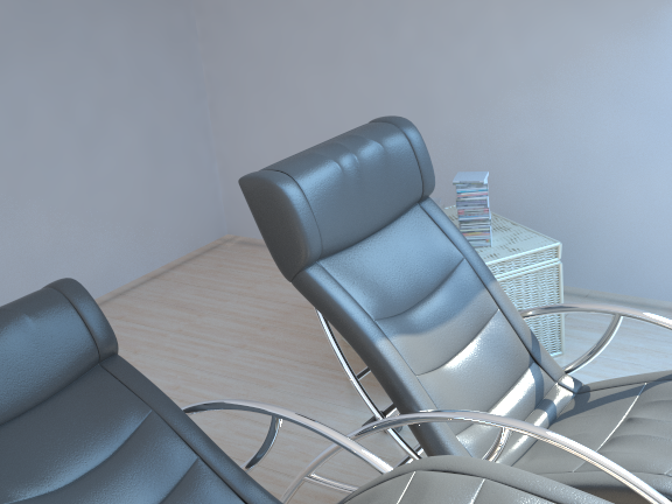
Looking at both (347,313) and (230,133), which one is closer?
(347,313)

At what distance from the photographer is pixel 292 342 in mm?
4829

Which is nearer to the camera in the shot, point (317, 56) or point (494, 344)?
point (494, 344)

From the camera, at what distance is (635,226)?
15.4 feet

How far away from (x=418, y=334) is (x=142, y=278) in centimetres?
297

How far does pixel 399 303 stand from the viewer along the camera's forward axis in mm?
3136

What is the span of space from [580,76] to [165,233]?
8.23 ft

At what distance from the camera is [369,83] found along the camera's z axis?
17.3ft

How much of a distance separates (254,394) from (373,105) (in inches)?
68.1

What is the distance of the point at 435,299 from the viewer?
3.25m

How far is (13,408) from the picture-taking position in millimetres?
2878

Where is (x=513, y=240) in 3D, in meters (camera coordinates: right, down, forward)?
(0.75, -0.05, 4.33)

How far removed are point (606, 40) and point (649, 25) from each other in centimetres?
20

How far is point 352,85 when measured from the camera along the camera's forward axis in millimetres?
5348

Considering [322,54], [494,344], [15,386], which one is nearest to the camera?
[15,386]

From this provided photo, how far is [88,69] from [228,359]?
1.70m

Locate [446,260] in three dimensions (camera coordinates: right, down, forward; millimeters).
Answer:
(356, 28, 3333)

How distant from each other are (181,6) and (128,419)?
3335 millimetres

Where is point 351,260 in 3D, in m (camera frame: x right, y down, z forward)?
(0.05, 0.03, 3.11)

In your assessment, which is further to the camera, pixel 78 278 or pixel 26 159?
pixel 78 278

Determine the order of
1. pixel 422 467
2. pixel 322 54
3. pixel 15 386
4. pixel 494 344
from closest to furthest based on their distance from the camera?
1. pixel 422 467
2. pixel 15 386
3. pixel 494 344
4. pixel 322 54

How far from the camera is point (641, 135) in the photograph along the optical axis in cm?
452

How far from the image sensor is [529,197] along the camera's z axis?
195 inches
